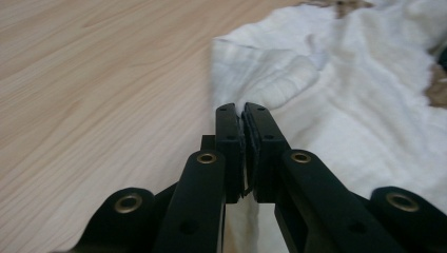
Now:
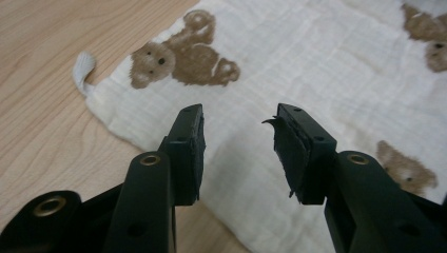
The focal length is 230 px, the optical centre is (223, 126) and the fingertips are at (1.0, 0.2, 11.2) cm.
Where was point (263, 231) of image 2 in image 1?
out of view
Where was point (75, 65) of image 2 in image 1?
[121, 114]
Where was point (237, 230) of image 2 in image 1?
out of view
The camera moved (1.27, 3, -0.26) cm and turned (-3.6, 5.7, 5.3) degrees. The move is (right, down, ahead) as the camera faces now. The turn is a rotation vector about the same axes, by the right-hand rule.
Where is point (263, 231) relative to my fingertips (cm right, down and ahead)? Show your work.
Match in image 1: out of view, so can't triangulate
Depth by eye ≈ 12.4 cm
Right of the camera = (x − centre x) × depth ÷ focal length = (263 − 223) × 12.4 ÷ 230 = 2.2 cm
Down from the camera = (y − centre y) × depth ÷ focal length = (231 − 126) × 12.4 ÷ 230 = 5.7 cm
From the fingertips = (right, down, depth) − fingertips = (2.2, 5.7, 12.4) − (1.0, 0.2, 11.2) = (1.2, 5.5, 1.2) cm
Would closing now pinch that exact spot? no
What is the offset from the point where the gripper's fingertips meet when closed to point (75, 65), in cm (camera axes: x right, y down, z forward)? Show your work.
Match in image 1: (121, 114)
Lens distortion: small
Corrected for the turn = (121, 114) rotated by (3.6, -5.7, -5.3) degrees = (90, 110)
Shift in y = 110 − 65 = 45 px
Pixels from centre = 110 − 126 = -16 px
Depth = (focal length × move down − pixels from centre × move ahead) ÷ shift = (230 × 3 − (-16) × (-0.26)) ÷ 45 = (690 − 4.16) ÷ 45 = 685.84 ÷ 45 = 15.2 cm
Right of the camera = (x − centre x) × depth ÷ focal length = (75 − 223) × 15.2 ÷ 230 = -9.8 cm
Down from the camera = (y − centre y) × depth ÷ focal length = (65 − 126) × 15.2 ÷ 230 = -4.0 cm
From the fingertips = (right, down, depth) − fingertips = (-9.8, -4.0, 15.2) − (1.0, 0.2, 11.2) = (-10.8, -4.2, 4.0) cm
Would closing now pinch that exact spot? no
